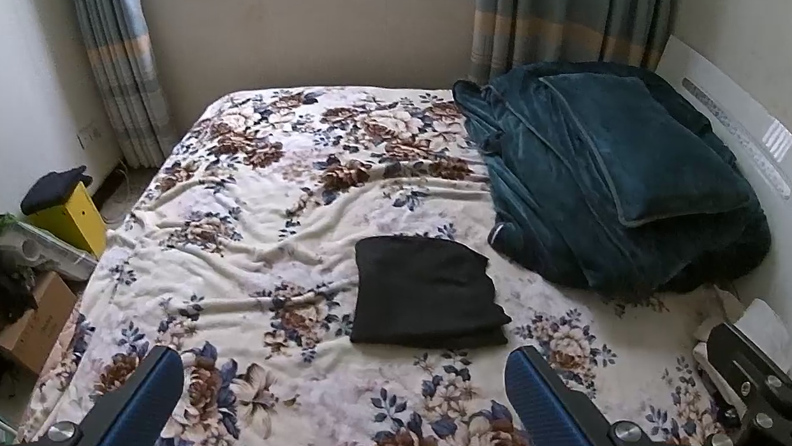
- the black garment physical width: 29 centimetres
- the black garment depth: 76 centimetres
